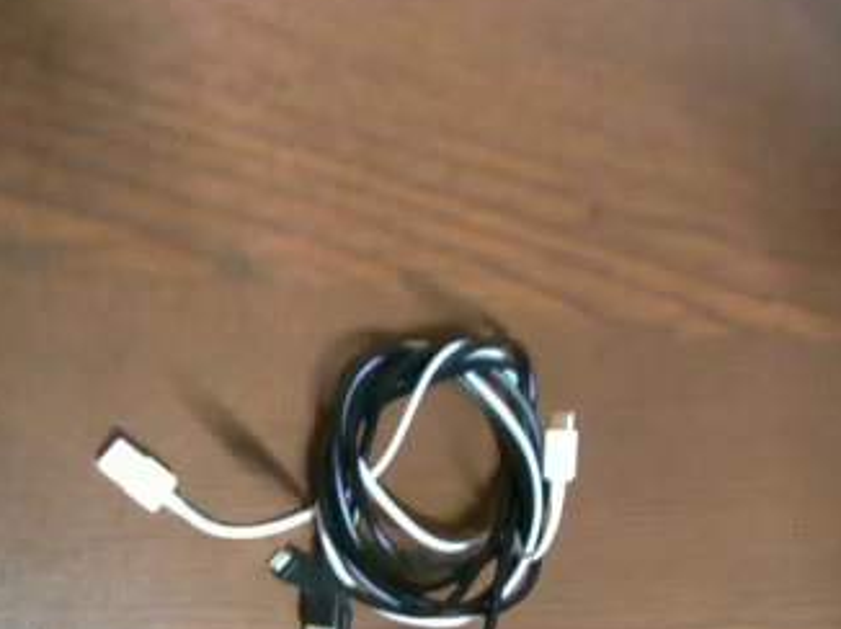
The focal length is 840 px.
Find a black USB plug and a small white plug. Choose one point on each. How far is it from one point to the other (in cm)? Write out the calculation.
Black USB plug: at (323, 604), depth ≈ 32.1 cm
Small white plug: at (145, 478), depth ≈ 30.2 cm
Offset across the image ≈ 8.1 cm
Depth offset = 32.1 − 30.2 = 1.9 cm
Straight-line distance = √(offset across the image² + depth offset²) = √(8.1² + 1.9²) = 8.3 cm
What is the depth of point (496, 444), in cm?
37.2
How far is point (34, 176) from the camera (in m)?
0.289
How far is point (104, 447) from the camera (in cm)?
29.7
